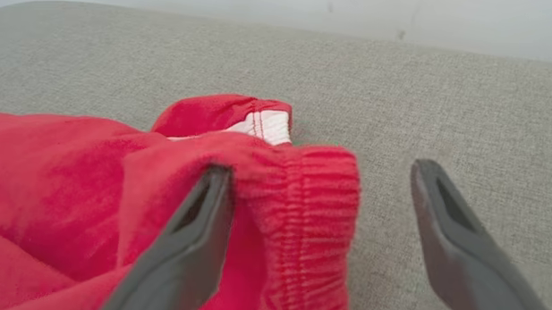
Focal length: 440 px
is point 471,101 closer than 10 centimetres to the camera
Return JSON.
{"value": false}
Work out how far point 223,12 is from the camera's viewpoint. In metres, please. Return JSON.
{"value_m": 0.58}
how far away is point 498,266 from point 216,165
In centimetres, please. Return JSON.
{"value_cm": 6}
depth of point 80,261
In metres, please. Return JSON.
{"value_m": 0.19}
